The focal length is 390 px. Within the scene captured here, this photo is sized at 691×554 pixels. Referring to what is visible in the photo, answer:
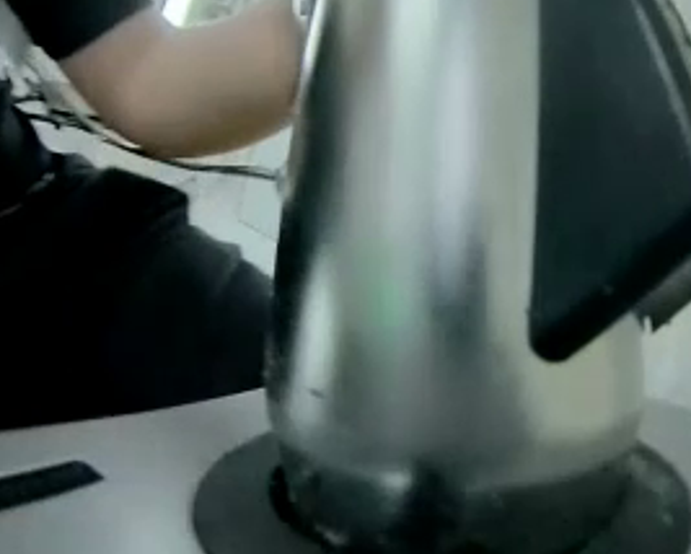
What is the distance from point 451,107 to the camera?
6.9 cm

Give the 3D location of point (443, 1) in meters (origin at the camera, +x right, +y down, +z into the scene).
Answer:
(0.017, -0.055, 0.064)

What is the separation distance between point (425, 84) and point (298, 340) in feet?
0.189

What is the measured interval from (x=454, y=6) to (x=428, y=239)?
0.049 metres

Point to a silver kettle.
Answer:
(449,195)

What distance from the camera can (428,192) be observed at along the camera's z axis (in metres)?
0.076

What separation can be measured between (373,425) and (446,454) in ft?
0.049

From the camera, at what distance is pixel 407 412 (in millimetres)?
76

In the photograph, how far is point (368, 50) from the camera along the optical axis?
0.073 m

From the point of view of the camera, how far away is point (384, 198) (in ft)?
0.260

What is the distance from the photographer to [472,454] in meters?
0.074

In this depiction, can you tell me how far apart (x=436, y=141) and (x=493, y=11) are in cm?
2.9

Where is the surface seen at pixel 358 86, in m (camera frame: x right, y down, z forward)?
(0.001, -0.039, 0.076)

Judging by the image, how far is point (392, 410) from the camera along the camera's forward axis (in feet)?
0.254

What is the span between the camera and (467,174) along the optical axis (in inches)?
2.83
